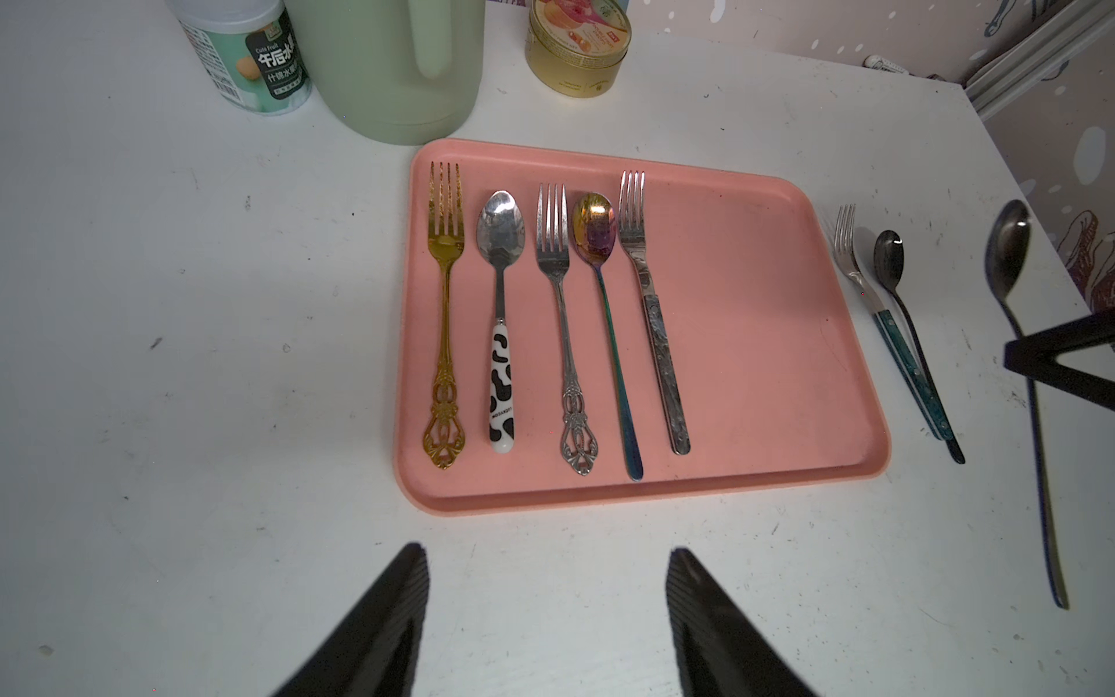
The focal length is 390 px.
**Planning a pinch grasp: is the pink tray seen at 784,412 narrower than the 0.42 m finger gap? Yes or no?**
Yes.

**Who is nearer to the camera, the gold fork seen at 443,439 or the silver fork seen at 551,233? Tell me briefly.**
That would be the gold fork.

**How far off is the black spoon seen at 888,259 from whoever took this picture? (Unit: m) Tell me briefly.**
The depth is 0.382 m.

